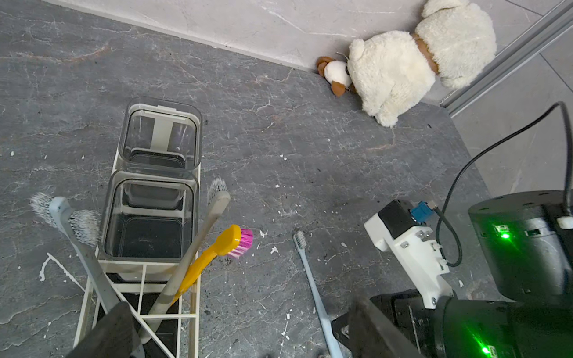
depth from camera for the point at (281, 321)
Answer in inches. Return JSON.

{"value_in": 14.1}

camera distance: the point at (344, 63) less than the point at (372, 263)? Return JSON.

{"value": false}

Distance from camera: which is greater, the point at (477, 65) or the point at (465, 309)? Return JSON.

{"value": "point at (477, 65)"}

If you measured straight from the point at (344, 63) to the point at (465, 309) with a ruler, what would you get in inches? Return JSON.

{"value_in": 18.2}

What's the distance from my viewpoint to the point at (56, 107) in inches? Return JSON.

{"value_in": 13.4}

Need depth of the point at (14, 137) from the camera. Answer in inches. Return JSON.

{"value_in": 11.9}

